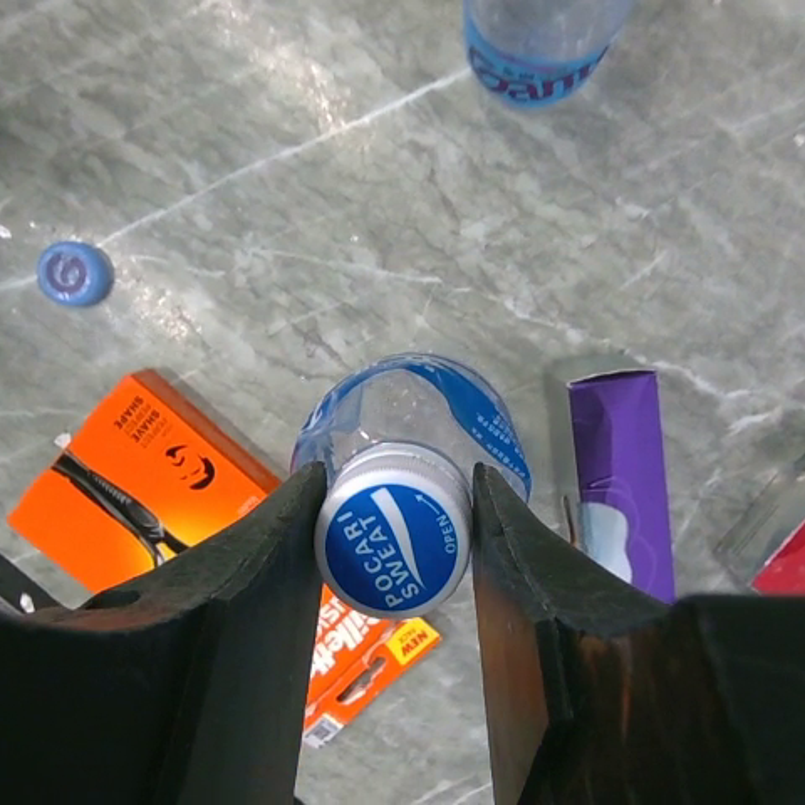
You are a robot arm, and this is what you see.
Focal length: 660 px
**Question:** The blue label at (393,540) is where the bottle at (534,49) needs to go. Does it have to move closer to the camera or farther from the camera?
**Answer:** Closer.

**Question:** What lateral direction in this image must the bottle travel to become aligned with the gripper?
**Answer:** Left.

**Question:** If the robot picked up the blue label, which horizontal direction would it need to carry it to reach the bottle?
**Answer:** Right.

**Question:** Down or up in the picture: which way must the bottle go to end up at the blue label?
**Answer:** Down.

